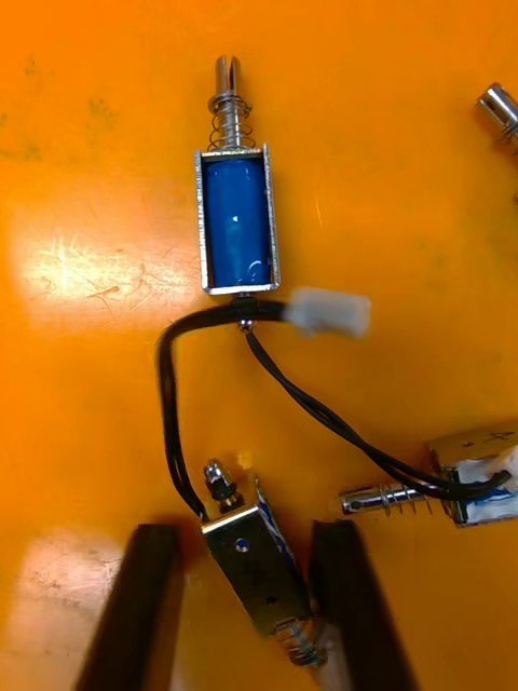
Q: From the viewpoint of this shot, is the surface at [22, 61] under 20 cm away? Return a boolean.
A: True
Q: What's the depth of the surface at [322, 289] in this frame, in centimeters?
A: Around 10.0 cm.
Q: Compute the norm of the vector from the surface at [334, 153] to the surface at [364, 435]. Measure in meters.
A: Straight line: 0.067 m.
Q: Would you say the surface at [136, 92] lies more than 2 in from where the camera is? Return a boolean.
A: True
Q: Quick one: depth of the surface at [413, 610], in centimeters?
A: 10.7 cm, roughly.
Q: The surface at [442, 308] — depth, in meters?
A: Close to 0.100 m.
